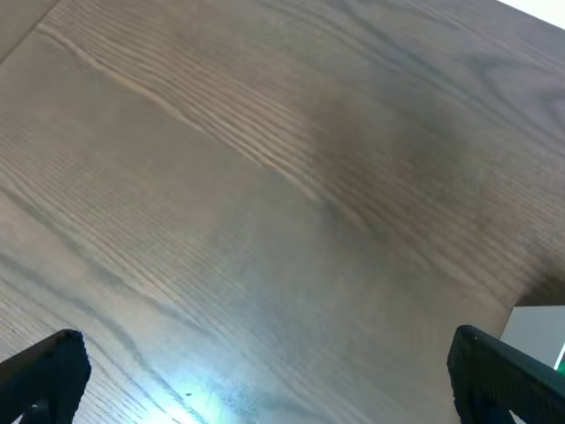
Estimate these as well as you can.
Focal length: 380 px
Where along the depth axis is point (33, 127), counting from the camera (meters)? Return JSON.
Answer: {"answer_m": 0.449}
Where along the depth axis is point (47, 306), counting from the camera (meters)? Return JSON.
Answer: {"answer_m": 0.394}
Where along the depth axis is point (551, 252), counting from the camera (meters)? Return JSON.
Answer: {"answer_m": 0.417}
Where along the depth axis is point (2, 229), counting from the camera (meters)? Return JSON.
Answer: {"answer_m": 0.415}
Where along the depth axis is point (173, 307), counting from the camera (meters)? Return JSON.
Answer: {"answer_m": 0.396}
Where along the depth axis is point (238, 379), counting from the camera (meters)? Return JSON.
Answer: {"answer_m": 0.380}
